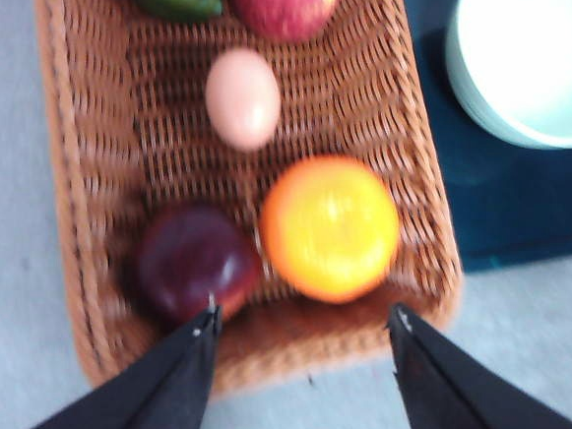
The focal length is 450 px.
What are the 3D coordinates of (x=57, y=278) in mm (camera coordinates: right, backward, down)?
(-132, -268, 37)

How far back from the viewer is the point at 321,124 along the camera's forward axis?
30.0 cm

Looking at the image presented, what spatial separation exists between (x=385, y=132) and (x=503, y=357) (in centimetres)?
18.5

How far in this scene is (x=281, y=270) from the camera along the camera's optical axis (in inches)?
9.47

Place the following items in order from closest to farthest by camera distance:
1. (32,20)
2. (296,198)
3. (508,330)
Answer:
(296,198) < (32,20) < (508,330)

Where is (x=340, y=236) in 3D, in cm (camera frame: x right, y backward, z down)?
(2.8, -22.6, 1.1)

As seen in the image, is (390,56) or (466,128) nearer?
(390,56)

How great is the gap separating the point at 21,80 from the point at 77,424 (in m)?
0.267

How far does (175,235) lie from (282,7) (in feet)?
0.457

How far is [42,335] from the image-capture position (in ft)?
0.863

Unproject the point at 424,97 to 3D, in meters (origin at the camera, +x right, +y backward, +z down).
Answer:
(0.103, -0.328, -0.087)

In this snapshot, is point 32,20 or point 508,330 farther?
point 508,330

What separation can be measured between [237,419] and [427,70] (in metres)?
0.276

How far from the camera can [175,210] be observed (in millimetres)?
225

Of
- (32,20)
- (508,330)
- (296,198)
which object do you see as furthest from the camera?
(508,330)

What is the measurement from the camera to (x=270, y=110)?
0.841 ft

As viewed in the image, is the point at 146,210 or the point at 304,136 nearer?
the point at 146,210

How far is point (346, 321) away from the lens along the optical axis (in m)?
0.244

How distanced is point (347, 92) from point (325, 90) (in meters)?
0.018

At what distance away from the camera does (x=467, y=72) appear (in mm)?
274

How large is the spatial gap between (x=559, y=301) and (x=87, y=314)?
1.046 ft

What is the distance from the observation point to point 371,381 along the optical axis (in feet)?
0.962

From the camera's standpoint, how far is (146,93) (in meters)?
0.282
